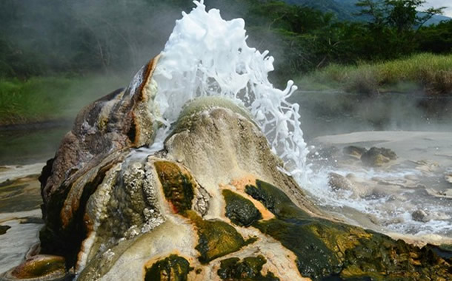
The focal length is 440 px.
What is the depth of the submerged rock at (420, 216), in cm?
403.1
